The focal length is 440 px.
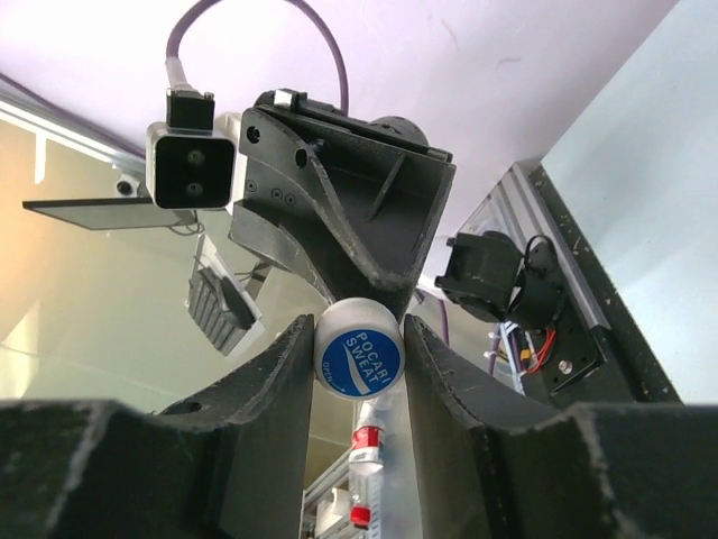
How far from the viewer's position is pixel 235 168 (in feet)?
0.82

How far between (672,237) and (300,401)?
44.5 cm

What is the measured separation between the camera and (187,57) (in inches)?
25.54

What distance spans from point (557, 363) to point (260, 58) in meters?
0.58

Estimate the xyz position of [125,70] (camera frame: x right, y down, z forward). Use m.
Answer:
(-0.364, -0.307, 0.661)

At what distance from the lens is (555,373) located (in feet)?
1.57

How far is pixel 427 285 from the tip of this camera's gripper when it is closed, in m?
0.34

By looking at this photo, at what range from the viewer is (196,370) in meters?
1.07

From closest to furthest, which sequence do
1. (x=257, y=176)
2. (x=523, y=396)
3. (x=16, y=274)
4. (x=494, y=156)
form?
(x=523, y=396), (x=257, y=176), (x=494, y=156), (x=16, y=274)

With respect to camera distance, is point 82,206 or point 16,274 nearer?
point 82,206

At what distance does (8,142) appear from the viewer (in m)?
0.74

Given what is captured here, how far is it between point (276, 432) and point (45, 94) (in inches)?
33.29

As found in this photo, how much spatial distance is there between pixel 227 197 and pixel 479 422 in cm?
22.6

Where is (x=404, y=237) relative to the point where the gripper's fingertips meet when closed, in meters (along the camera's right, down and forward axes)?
(0.016, -0.030, 0.013)

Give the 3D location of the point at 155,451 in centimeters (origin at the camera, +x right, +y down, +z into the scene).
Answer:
(-2.0, 1.8, 4.2)

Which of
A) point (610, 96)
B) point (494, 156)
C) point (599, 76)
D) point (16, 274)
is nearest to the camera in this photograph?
point (610, 96)

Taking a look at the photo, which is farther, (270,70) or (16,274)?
(16,274)

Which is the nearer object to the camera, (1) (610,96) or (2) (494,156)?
(1) (610,96)

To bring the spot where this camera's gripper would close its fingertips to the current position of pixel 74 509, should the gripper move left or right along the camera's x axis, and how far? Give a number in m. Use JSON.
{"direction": "left", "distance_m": 0.020}

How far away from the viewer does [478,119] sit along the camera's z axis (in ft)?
2.30

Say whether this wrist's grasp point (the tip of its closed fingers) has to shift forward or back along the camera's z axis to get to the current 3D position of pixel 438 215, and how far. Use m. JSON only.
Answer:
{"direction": "forward", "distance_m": 0.032}

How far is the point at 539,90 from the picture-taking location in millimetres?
664

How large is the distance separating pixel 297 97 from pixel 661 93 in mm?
486

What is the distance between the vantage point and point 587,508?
0.04 m

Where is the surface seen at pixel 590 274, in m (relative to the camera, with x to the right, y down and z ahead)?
(0.262, 0.003, 0.503)

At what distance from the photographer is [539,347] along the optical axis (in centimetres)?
51.3

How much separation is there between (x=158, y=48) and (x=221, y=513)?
73.9 cm
